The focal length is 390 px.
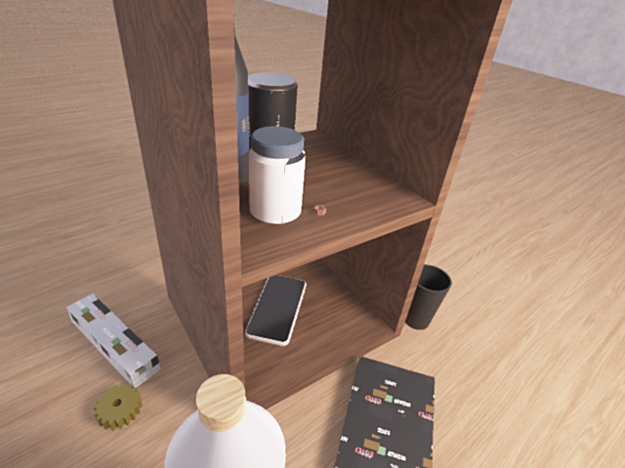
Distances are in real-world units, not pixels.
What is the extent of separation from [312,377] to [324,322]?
11.2 centimetres

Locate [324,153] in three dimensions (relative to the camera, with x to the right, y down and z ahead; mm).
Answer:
(20, -129, 627)

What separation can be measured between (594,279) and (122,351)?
95.6 cm

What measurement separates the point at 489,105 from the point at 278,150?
1.794m

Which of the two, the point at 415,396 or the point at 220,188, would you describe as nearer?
the point at 220,188

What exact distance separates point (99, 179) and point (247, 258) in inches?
32.09

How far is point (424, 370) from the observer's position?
641 mm

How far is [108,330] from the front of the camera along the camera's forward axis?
609 mm

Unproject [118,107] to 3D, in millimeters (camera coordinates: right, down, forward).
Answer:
(-717, -467, 1449)

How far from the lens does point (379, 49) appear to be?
0.530 metres

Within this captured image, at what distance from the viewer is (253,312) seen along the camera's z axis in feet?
2.222

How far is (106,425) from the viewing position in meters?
0.521

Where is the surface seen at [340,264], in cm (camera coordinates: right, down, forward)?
(5.4, 6.0, 76.4)

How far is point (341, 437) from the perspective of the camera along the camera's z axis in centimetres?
54.1

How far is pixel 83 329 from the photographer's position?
2.045ft

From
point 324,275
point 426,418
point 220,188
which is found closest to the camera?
point 220,188

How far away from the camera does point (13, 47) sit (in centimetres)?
198.3

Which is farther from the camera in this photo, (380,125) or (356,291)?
(356,291)

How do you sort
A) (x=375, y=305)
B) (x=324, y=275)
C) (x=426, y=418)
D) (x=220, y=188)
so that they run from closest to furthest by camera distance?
(x=220, y=188)
(x=426, y=418)
(x=375, y=305)
(x=324, y=275)

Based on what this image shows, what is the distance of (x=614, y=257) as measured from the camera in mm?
945

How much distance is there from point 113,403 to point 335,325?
351mm

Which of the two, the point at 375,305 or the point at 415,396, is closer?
the point at 415,396

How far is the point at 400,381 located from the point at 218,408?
1.378ft
